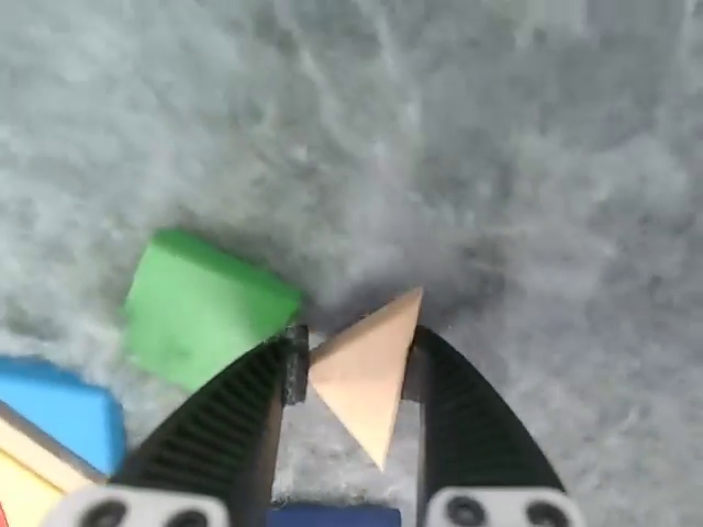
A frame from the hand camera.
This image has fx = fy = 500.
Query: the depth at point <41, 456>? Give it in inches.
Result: 5.4
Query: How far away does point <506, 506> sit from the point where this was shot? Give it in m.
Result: 0.074
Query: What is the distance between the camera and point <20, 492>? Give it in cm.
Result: 14.5
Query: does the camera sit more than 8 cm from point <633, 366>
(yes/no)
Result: yes
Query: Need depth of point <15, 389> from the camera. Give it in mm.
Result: 129
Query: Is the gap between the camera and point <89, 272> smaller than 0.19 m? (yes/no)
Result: yes
